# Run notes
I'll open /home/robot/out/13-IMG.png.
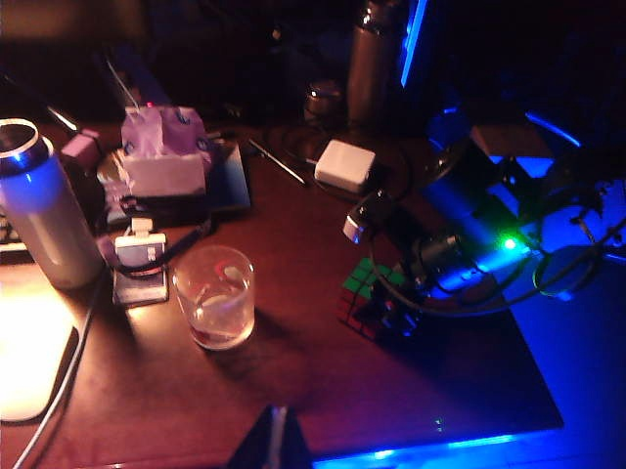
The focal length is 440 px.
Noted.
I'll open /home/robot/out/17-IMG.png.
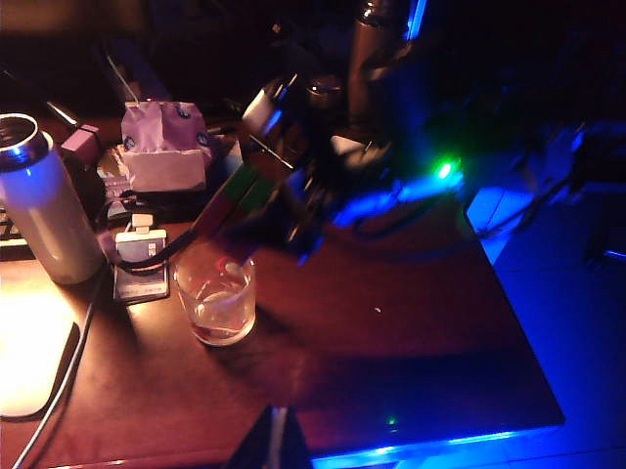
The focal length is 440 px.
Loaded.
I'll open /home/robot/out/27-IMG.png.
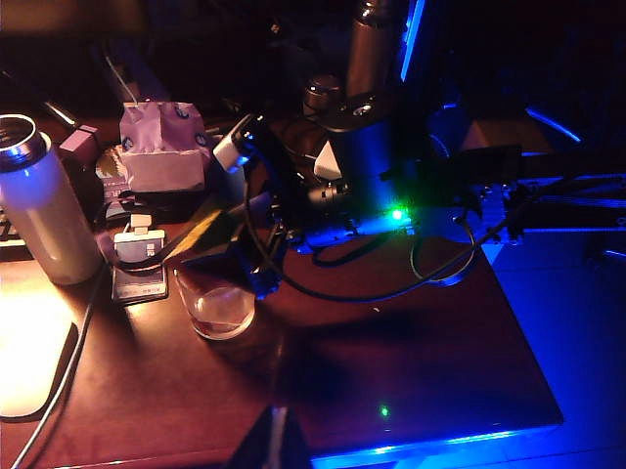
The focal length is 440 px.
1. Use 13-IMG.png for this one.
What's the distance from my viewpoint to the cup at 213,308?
~17.5 inches
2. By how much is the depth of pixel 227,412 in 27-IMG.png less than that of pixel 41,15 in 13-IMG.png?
6.9 inches
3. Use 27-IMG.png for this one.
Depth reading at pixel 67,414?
~17.2 inches
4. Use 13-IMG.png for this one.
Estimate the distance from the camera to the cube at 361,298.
~18.9 inches
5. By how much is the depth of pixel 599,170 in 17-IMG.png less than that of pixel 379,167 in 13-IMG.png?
17.7 inches
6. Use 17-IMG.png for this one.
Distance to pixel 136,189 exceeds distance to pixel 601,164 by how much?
~12.7 inches
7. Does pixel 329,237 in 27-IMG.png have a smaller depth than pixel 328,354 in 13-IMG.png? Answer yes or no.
yes
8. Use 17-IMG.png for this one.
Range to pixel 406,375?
~19.2 inches
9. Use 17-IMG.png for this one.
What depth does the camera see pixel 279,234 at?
~14.5 inches
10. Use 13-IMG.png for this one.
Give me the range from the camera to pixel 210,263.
~19.3 inches
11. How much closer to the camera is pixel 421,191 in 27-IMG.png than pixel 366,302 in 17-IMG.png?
8.0 inches
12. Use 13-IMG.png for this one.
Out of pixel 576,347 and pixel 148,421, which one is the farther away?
pixel 576,347
